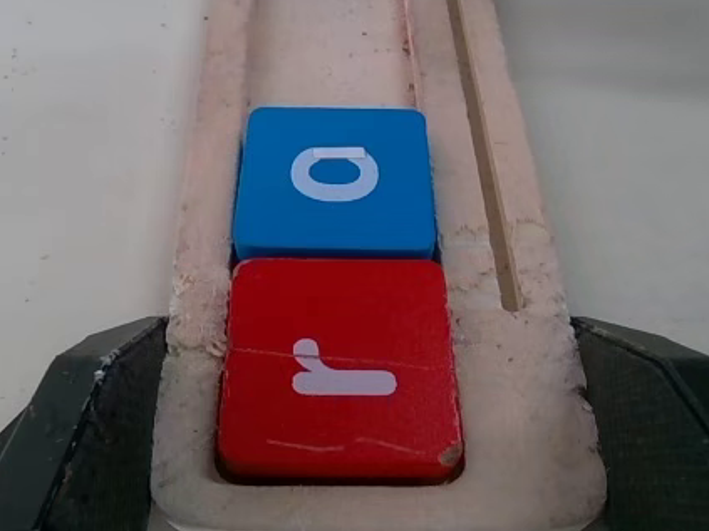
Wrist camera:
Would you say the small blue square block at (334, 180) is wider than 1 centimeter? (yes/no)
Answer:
yes
